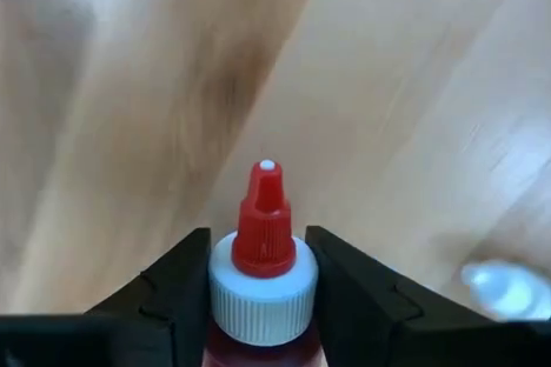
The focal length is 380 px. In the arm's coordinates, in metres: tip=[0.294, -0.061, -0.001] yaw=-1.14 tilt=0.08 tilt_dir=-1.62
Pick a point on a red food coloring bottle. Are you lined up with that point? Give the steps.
Red food coloring bottle: pixel (260, 318)
Where the gripper would land: (262, 246)
Gap right in the image ~ -0.005 m
Gap up in the image ~ 0.000 m
Image right, in the arm's axes = (cos(yaw), sin(yaw)) = (cos(-1.14), sin(-1.14)) = (0.418, -0.909)
Image up, in the arm's axes = (-sin(yaw), cos(yaw)) = (0.909, 0.418)
Move = gap right * image right + gap up * image up = -0.005 * (0.418, -0.909) + 0.000 * (0.909, 0.418) = (-0.002, 0.005) m
Goal = tip + move = (0.294, -0.061) + (-0.002, 0.005) = (0.292, -0.056) m
Length of the move = sqrt((-0.002)**2 + 0.005**2) = 0.005 m
Lined up (within 0.02 m)? 0.005 < 0.02, so yes
